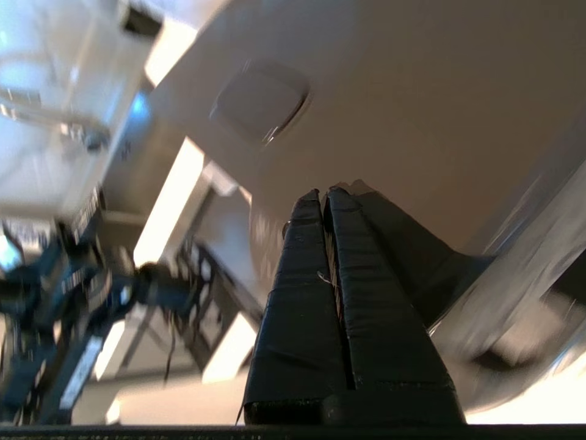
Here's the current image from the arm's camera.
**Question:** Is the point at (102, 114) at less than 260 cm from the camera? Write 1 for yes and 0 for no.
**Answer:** 1

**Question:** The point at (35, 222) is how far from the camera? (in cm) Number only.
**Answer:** 115.6

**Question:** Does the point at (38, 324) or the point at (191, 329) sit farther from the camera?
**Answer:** point at (191, 329)

